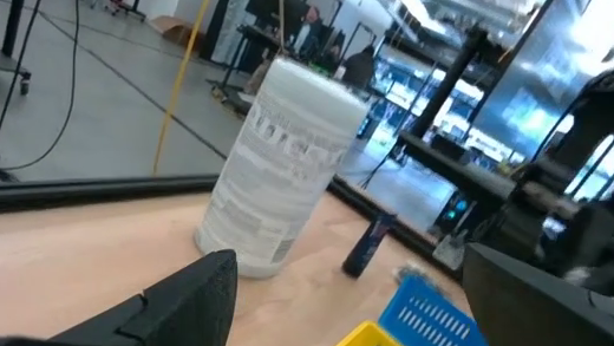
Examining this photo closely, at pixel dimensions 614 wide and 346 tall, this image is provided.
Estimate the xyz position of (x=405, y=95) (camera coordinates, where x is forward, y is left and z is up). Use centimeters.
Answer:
(450.6, -115.6, 90.9)

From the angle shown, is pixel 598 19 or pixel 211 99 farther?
pixel 211 99

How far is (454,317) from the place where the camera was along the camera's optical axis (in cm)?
44.1

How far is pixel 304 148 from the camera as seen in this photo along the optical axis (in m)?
0.351

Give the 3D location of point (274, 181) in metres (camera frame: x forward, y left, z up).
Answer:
(0.360, 0.030, -0.008)

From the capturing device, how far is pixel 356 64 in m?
4.716

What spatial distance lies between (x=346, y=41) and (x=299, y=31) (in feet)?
1.957

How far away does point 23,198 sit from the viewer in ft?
1.079

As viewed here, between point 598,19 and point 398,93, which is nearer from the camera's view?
point 598,19

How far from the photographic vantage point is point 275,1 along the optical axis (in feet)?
15.317

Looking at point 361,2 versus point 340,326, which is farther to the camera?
point 361,2

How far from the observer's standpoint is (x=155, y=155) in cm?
257.8

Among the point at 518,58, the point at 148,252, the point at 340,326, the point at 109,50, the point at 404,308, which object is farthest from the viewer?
the point at 109,50

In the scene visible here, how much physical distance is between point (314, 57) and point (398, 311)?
4681 millimetres

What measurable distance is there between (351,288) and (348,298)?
0.083 ft

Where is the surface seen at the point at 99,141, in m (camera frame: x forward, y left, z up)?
(2.404, 1.293, 0.197)

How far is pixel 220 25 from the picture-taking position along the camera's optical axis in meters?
5.293

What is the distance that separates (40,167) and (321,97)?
201.5 centimetres

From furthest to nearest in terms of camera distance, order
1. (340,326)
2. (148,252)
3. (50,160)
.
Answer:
(50,160)
(340,326)
(148,252)

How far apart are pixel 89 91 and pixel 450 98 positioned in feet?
9.225

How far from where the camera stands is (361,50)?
15.688 ft

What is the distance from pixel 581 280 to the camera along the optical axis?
0.899ft

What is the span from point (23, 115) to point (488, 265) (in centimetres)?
277.9
